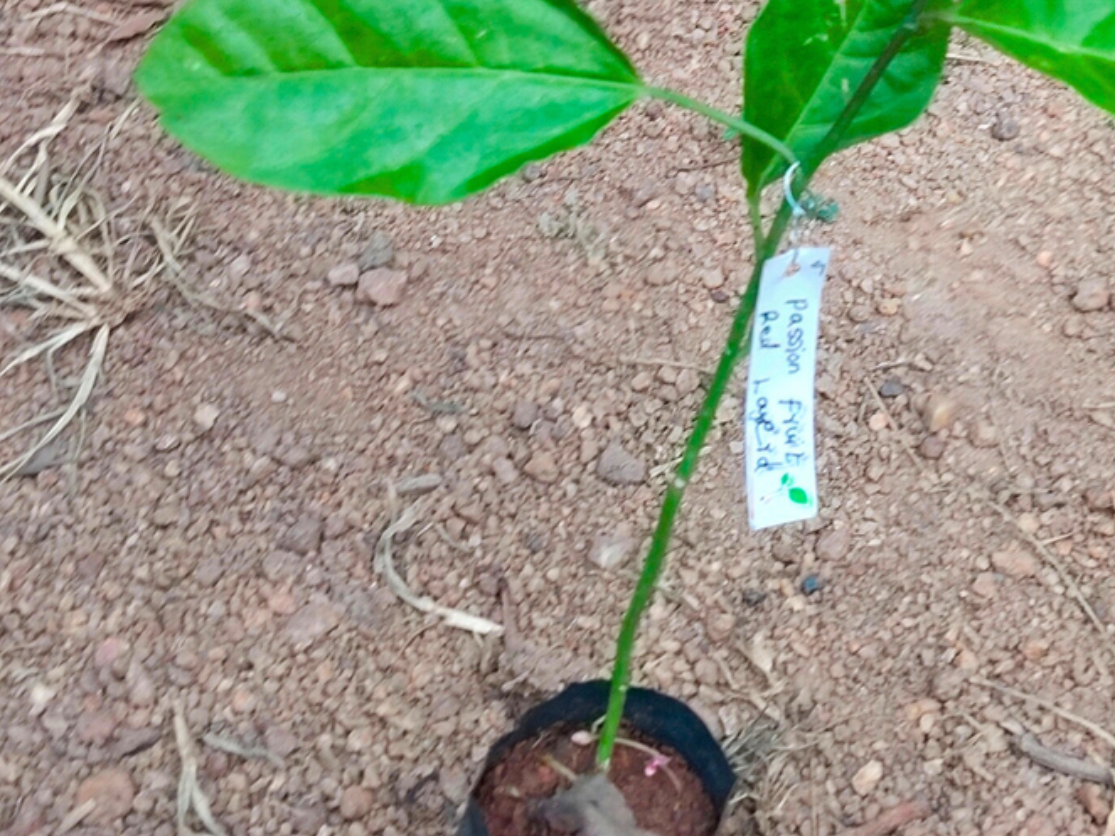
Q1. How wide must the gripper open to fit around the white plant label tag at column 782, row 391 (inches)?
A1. Probably around 0.7 inches.

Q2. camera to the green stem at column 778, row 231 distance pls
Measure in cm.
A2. The depth is 61.1 centimeters.

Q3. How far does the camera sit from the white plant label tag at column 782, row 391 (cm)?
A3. Its depth is about 66.8 centimeters.

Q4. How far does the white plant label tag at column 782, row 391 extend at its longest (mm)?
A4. Looks like 81 millimeters.

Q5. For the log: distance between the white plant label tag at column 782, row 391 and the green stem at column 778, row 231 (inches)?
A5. About 2.9 inches.

